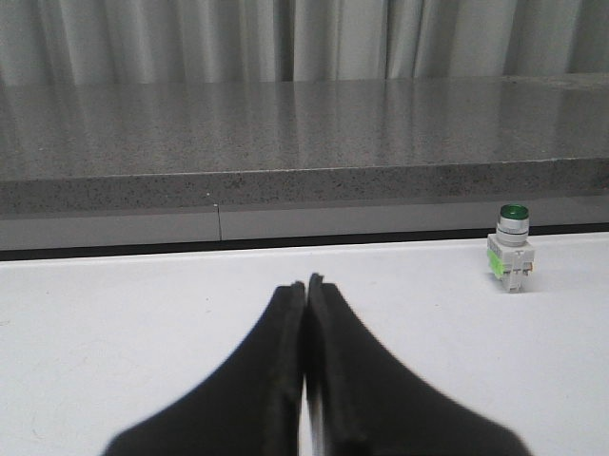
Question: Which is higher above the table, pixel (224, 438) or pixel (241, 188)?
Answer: pixel (224, 438)

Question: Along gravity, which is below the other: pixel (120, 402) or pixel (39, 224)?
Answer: pixel (120, 402)

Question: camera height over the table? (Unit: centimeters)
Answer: 26.3 cm

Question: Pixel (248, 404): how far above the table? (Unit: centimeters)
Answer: 21.0 cm

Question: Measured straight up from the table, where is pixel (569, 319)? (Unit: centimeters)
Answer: 0.0 cm

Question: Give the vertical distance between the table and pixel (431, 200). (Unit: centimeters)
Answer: 5.2 cm

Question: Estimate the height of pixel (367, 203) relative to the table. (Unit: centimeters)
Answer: 5.0 cm

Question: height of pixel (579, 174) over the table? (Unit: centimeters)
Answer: 7.8 cm

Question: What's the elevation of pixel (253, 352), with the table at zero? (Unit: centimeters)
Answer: 20.3 cm

